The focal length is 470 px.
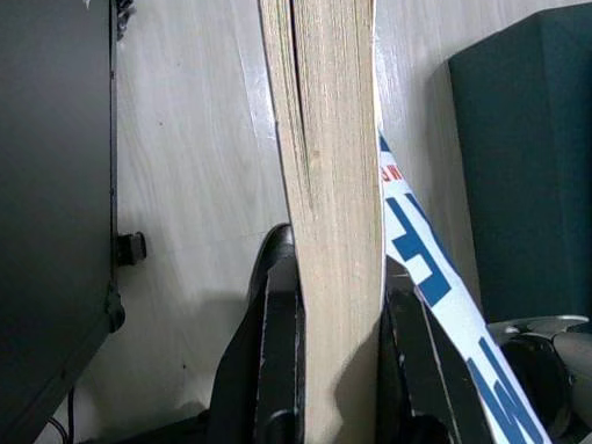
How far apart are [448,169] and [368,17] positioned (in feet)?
2.402

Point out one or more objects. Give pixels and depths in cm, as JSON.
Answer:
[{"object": "thick book", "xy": [324, 174], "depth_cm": 8.3}]

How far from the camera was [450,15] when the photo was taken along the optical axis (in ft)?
2.379

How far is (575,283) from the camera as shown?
584 millimetres

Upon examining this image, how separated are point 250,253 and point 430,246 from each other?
0.553 meters

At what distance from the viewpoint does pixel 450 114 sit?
766mm

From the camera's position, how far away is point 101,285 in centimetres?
53.8

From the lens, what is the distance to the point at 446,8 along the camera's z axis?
72.3cm

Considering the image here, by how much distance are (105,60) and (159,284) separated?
30.8 cm

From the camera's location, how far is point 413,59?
725 mm

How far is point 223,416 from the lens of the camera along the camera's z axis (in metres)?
0.065

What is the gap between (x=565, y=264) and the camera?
0.587m

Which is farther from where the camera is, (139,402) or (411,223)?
(139,402)

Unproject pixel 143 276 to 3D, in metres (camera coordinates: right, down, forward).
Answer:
(-0.217, 0.077, 0.670)

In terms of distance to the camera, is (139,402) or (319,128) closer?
(319,128)

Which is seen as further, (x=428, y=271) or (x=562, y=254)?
(x=562, y=254)

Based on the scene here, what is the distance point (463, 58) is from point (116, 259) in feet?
1.926

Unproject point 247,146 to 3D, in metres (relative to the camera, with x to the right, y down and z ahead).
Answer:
(-0.070, -0.110, 0.691)
